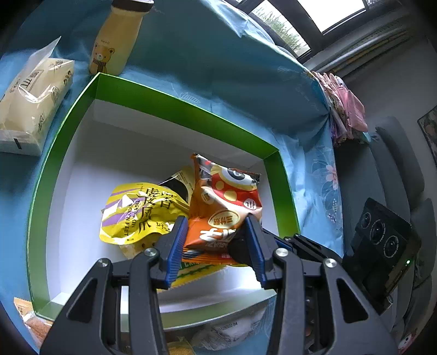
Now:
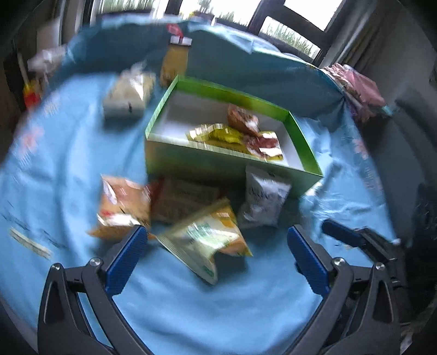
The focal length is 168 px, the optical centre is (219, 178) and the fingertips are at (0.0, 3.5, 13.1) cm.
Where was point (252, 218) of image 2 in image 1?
[212, 349]
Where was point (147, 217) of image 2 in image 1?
out of view
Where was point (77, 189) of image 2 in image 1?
out of view
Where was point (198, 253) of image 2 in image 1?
out of view
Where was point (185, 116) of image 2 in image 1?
[107, 152]
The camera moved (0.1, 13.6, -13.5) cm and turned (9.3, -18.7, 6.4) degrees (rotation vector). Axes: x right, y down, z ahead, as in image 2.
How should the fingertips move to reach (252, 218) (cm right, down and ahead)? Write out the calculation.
Same point in image 1: (212, 349)
Lens distortion: too large to triangulate
Estimated depth ≈ 20.3 cm
Right of the camera ≈ 4.1 cm
Down from the camera ≈ 5.0 cm
Offset = (right, down, depth) - fingertips = (4.1, 5.0, 20.3) - (0.0, 3.5, 13.1) = (4.1, 1.5, 7.2) cm
Between the fingers? no
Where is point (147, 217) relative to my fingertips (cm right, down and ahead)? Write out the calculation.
Same point in image 1: out of view, so can't triangulate
Estimated depth ≈ 16.7 cm
Right of the camera ≈ -7.8 cm
Down from the camera ≈ 4.2 cm
Offset = (right, down, depth) - fingertips = (-7.8, 4.2, 16.7) - (0.0, 3.5, 13.1) = (-7.8, 0.7, 3.6) cm
Between the fingers? no
